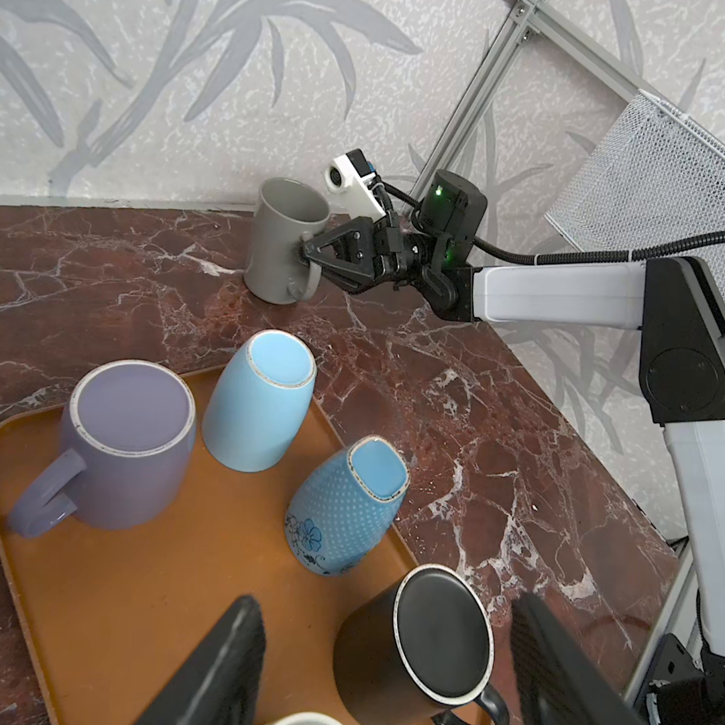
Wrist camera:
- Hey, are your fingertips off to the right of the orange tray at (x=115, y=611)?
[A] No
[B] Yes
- B
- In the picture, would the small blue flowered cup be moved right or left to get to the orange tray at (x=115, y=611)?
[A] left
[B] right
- A
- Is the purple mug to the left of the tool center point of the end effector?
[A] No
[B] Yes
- B
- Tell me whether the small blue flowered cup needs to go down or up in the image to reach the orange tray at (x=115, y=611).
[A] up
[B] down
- B
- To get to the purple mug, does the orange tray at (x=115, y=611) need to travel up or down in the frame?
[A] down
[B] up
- B
